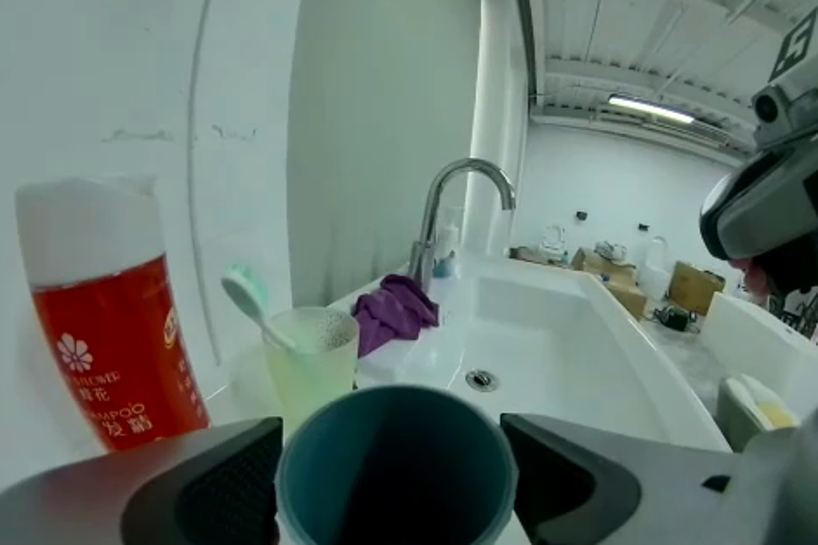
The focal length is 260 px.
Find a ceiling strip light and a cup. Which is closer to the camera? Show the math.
Ceiling strip light: at (617, 99), depth ≈ 241.7 cm
Cup: at (315, 374), depth ≈ 18.0 cm
Depths: 18.0 < 241.7
Closer to the camera: cup
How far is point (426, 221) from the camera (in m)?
0.437
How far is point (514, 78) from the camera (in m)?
2.136
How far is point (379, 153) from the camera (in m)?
0.607
